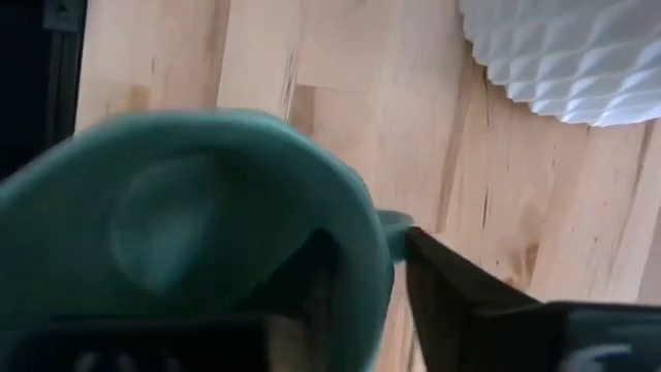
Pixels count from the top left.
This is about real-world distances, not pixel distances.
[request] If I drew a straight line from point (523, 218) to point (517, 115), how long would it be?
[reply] As the crow flies, point (523, 218) to point (517, 115) is 4.9 centimetres.
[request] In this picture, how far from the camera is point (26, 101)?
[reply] The range from the camera to point (26, 101) is 21.2 centimetres.
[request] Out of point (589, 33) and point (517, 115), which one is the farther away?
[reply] Comparing how far point (589, 33) and point (517, 115) are from the camera, the farther is point (517, 115).
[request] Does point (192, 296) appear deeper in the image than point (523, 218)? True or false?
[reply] false
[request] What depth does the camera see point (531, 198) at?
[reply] The scene depth at point (531, 198) is 15.8 centimetres.
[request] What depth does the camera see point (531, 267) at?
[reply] Point (531, 267) has a depth from the camera of 16.0 centimetres.
